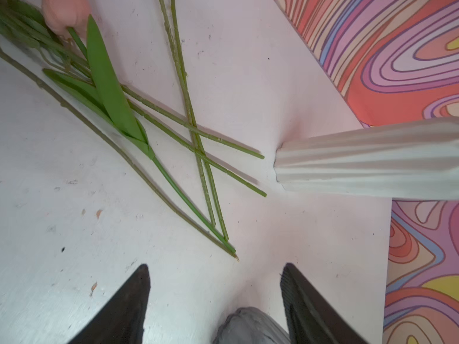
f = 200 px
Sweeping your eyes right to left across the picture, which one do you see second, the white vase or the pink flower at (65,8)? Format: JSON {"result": "the pink flower"}
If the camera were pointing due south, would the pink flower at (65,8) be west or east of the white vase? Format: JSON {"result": "east"}
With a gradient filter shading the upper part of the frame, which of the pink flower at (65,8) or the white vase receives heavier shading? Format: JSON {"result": "the pink flower"}
